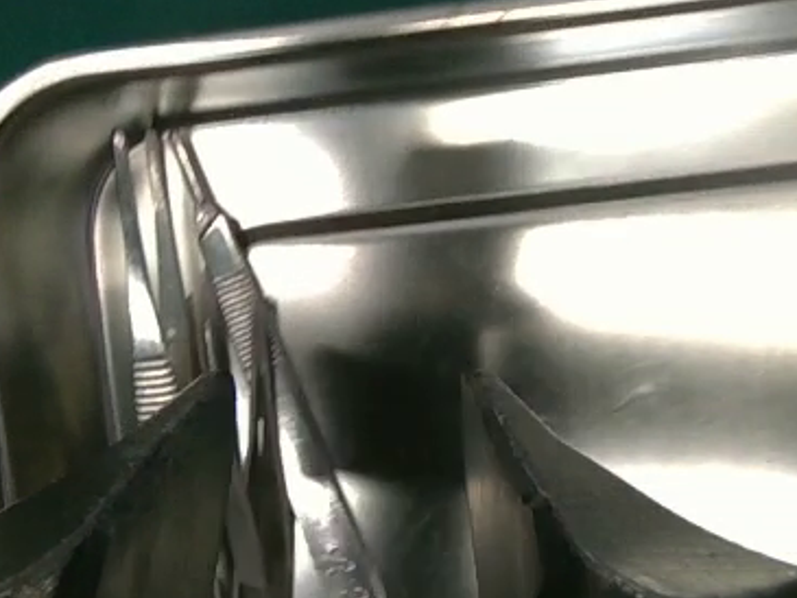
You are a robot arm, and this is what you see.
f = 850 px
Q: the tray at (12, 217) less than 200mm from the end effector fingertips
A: Yes
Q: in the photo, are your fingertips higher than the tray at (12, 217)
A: No
